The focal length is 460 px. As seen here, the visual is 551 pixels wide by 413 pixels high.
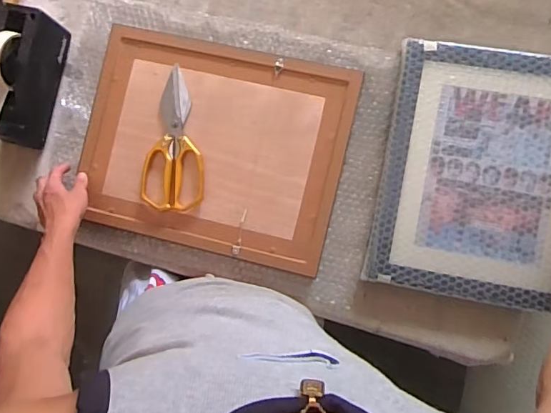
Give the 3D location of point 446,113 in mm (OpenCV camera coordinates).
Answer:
(251, -137, 695)

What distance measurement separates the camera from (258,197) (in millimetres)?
713

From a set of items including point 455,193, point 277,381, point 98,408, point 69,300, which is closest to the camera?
point 98,408

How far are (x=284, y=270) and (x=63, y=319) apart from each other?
328mm

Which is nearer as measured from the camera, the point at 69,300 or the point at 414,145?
the point at 69,300

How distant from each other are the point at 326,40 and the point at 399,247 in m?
0.339

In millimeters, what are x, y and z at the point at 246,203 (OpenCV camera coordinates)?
(-45, -4, 712)

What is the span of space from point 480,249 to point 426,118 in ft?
0.679

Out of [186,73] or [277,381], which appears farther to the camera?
[186,73]

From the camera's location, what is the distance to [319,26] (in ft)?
2.399

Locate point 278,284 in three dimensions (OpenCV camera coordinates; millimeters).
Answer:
(4, 121, 716)

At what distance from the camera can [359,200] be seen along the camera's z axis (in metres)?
0.715

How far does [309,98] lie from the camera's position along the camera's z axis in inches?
28.02

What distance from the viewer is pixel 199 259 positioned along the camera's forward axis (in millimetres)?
727

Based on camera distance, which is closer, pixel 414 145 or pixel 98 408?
pixel 98 408

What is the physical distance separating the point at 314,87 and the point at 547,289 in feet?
1.459

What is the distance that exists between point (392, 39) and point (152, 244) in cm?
49.6

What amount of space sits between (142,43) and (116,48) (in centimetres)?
4.4

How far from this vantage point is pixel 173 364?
0.290 m

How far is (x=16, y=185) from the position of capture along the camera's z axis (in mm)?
779

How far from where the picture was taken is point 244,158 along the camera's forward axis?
0.714 metres

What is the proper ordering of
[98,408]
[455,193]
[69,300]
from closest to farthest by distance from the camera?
1. [98,408]
2. [69,300]
3. [455,193]

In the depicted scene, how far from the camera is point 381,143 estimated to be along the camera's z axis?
715 mm
